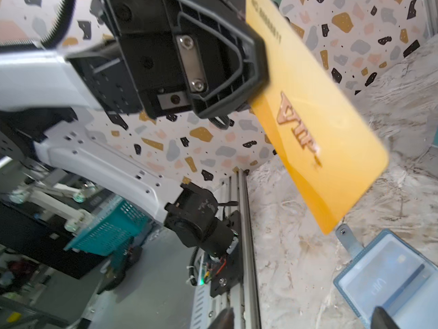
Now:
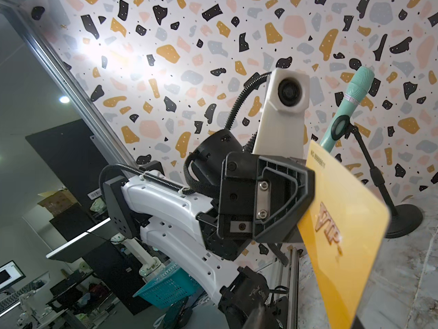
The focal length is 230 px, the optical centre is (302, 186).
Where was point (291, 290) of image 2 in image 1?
[242, 205]
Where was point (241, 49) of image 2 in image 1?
out of view
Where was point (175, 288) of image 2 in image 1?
[115, 231]
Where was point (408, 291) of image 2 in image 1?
hidden
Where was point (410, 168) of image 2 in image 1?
[345, 72]
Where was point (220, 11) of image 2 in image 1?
out of view
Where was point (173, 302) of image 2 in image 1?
[117, 245]
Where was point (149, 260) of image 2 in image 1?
[74, 214]
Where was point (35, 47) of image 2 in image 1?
out of view
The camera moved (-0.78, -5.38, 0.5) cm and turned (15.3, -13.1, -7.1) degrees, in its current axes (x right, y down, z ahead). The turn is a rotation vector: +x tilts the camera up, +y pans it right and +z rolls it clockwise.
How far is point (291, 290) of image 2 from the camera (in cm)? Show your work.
Same point in image 1: (242, 205)
Lens distortion: small, but non-square pixels can throw off triangulation
Depth by eye ≈ 57.5 cm
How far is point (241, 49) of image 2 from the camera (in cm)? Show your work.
Same point in image 1: out of view, so can't triangulate
Depth by eye ≈ 64.0 cm
